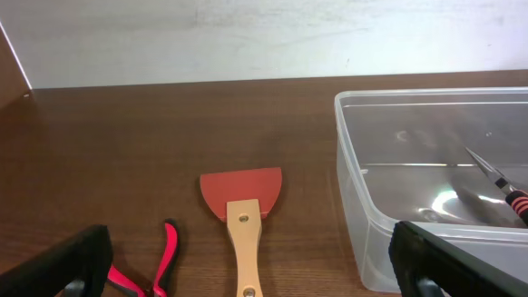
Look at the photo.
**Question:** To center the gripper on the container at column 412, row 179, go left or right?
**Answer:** right

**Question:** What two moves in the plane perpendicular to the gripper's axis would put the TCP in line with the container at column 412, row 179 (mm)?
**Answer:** right by 187 mm, down by 127 mm

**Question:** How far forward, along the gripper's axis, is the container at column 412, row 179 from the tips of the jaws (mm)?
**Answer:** 216 mm

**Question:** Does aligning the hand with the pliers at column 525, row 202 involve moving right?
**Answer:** yes

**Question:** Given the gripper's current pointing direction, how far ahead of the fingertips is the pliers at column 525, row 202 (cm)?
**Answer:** 14.1 cm

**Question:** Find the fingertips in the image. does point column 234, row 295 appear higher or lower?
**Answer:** lower

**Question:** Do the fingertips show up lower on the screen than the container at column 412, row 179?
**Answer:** yes

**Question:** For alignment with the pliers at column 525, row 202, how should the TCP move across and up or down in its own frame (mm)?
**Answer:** right by 249 mm, down by 101 mm

